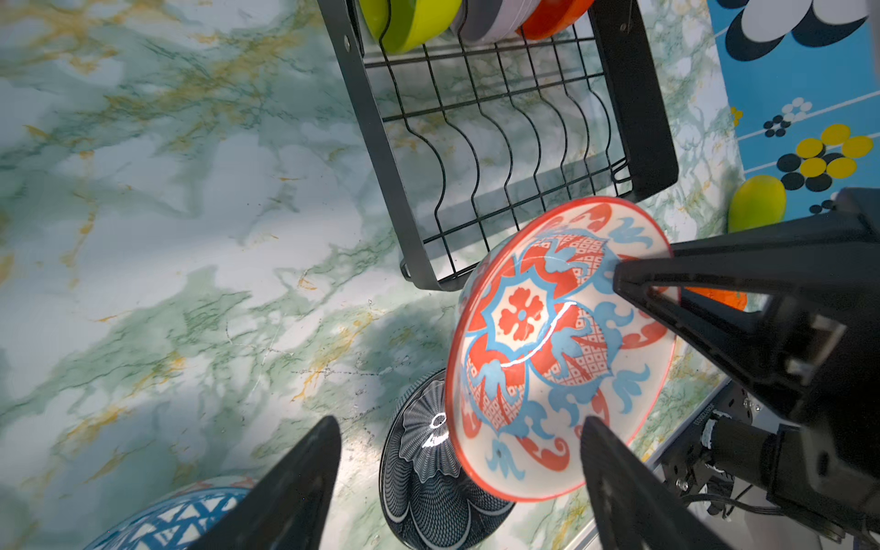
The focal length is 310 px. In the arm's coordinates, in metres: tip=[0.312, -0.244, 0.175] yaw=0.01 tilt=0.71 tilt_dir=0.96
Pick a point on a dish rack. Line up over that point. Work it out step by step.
Dish rack: pixel (493, 136)
Spot straight below the gripper: (444, 424)
Offset right in the image: about 0.117 m
Offset up in the image: about 0.179 m
Image right, in the arm's axes = (cos(yaw), sin(yaw)) = (cos(0.01), sin(0.01)) = (1.000, 0.010)
Image up, in the arm's axes = (-sin(yaw), cos(yaw)) = (-0.010, 1.000)
Move = offset right * image right + offset up * image up = 0.117 * (1.000, 0.010) + 0.179 * (-0.010, 1.000) = (0.115, 0.180) m
New position = tip + move = (0.312, -0.244) + (0.115, 0.180) = (0.427, -0.064) m
Distance to move = sqrt(0.115^2 + 0.180^2) = 0.214 m
Lined up already (within 0.02 m)? 0.214 >= 0.02, so no
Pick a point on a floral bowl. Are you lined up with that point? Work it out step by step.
Floral bowl: pixel (557, 354)
Spot straight below the gripper: (444, 424)
Offset right in the image: about 0.087 m
Offset up in the image: about 0.008 m
Image right, in the arm's axes = (cos(yaw), sin(yaw)) = (cos(0.01), sin(0.01)) = (1.000, 0.010)
Image up, in the arm's axes = (-sin(yaw), cos(yaw)) = (-0.010, 1.000)
Move = offset right * image right + offset up * image up = 0.087 * (1.000, 0.010) + 0.008 * (-0.010, 1.000) = (0.087, 0.009) m
New position = tip + move = (0.312, -0.244) + (0.087, 0.009) = (0.399, -0.235) m
Distance to move = sqrt(0.087^2 + 0.009^2) = 0.087 m
Lined up (within 0.02 m)? 0.087 >= 0.02, so no
